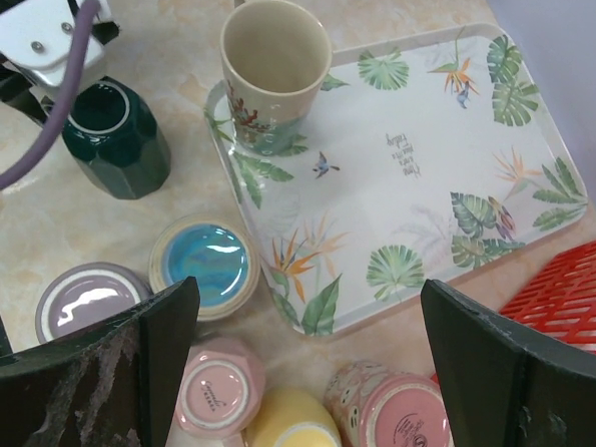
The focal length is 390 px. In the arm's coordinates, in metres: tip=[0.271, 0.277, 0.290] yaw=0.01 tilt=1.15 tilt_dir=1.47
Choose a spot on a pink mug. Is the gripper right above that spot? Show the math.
Pink mug: at (223, 377)
Going straight down, the gripper lands at: (246, 319)
Error right in the picture ≈ -0.023 m
Error up in the picture ≈ -0.047 m
Picture right, in the arm's axes = (cos(yaw), sin(yaw)) = (cos(0.01), sin(0.01)) = (1.000, 0.010)
Picture up, in the arm's axes = (-sin(yaw), cos(yaw)) = (-0.010, 1.000)
Move = error right × picture right + error up × picture up = -0.023 × (1.000, 0.010) + (-0.047) × (-0.010, 1.000) = (-0.023, -0.047) m
Goal = tip + move = (0.271, 0.277) + (-0.023, -0.047) = (0.248, 0.230) m
Distance to move = √((-0.023)² + (-0.047)²) = 0.052 m
Lined up (within 0.02 m)? 0.052 ≥ 0.02, so no
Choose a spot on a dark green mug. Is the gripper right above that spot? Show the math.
Dark green mug: at (112, 135)
Going straight down, the gripper lands at: (246, 319)
Error right in the picture ≈ -0.122 m
Error up in the picture ≈ 0.134 m
Picture right, in the arm's axes = (cos(yaw), sin(yaw)) = (cos(0.01), sin(0.01)) = (1.000, 0.010)
Picture up, in the arm's axes = (-sin(yaw), cos(yaw)) = (-0.010, 1.000)
Move = error right × picture right + error up × picture up = -0.122 × (1.000, 0.010) + 0.134 × (-0.010, 1.000) = (-0.123, 0.133) m
Goal = tip + move = (0.271, 0.277) + (-0.123, 0.133) = (0.148, 0.410) m
Distance to move = √((-0.123)² + 0.133²) = 0.181 m
Lined up (within 0.02 m)? 0.181 ≥ 0.02, so no
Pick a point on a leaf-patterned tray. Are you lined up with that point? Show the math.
Leaf-patterned tray: at (428, 165)
Going straight down, the gripper lands at: (246, 319)
Error right in the picture ≈ 0.211 m
Error up in the picture ≈ 0.191 m
Picture right, in the arm's axes = (cos(yaw), sin(yaw)) = (cos(0.01), sin(0.01)) = (1.000, 0.010)
Picture up, in the arm's axes = (-sin(yaw), cos(yaw)) = (-0.010, 1.000)
Move = error right × picture right + error up × picture up = 0.211 × (1.000, 0.010) + 0.191 × (-0.010, 1.000) = (0.209, 0.193) m
Goal = tip + move = (0.271, 0.277) + (0.209, 0.193) = (0.480, 0.470) m
Distance to move = √(0.209² + 0.193²) = 0.284 m
Lined up (within 0.02 m)? 0.284 ≥ 0.02, so no
